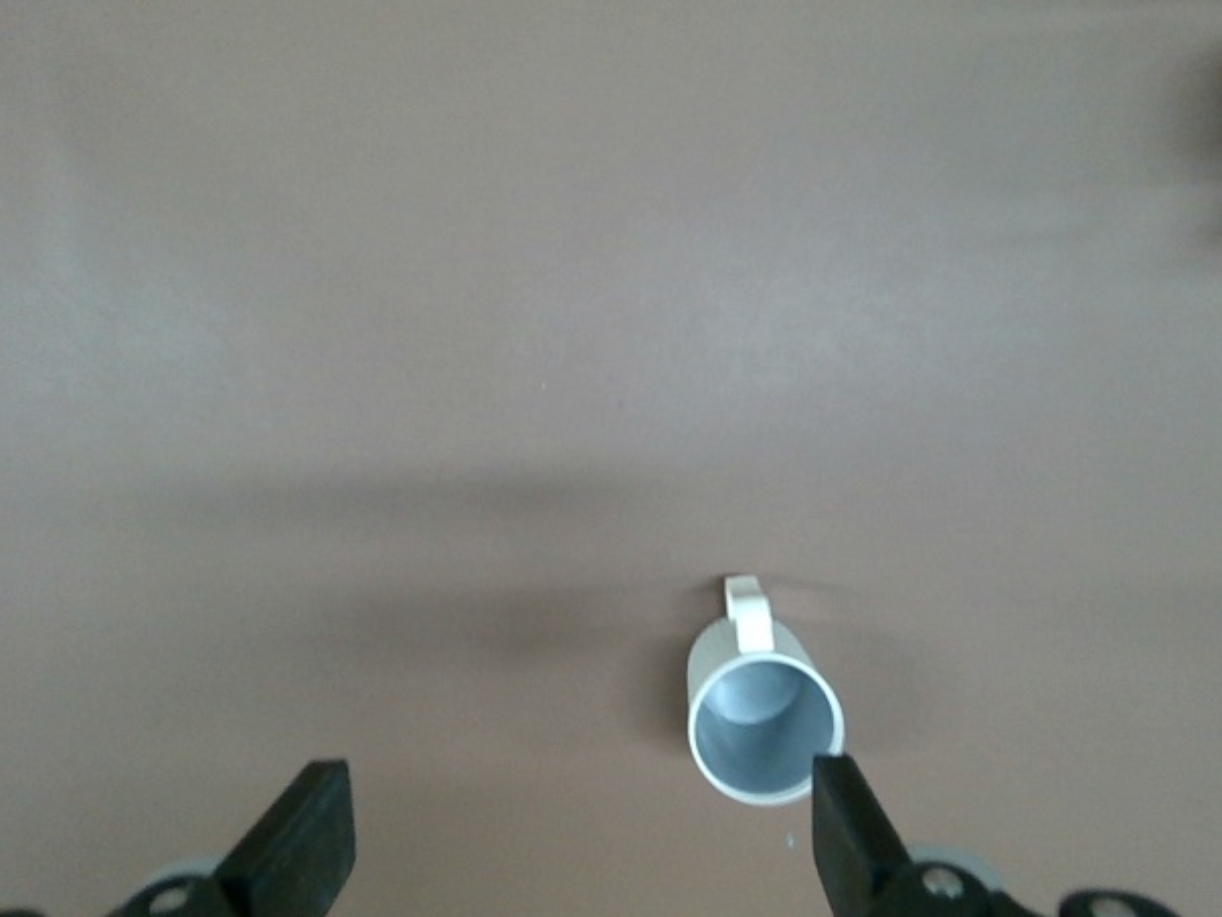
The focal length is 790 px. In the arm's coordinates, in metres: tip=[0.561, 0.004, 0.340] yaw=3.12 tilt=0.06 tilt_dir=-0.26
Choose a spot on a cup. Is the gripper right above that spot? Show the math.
Cup: at (763, 711)
Going straight down, the gripper lands at: (643, 522)
Error right in the image ~ 0.077 m
Error up in the image ~ -0.120 m
Image right, in the arm's axes = (cos(yaw), sin(yaw)) = (cos(3.12), sin(3.12)) = (-1.000, 0.022)
Image up, in the arm's axes = (-sin(yaw), cos(yaw)) = (-0.022, -1.000)
Move = error right * image right + error up * image up = 0.077 * (-1.000, 0.022) + (-0.120) * (-0.022, -1.000) = (-0.074, 0.122) m
Goal = tip + move = (0.561, 0.004) + (-0.074, 0.122) = (0.487, 0.126) m
Length of the move = sqrt((-0.074)**2 + 0.122**2) = 0.143 m
Lined up (within 0.02 m)? 0.143 >= 0.02, so no
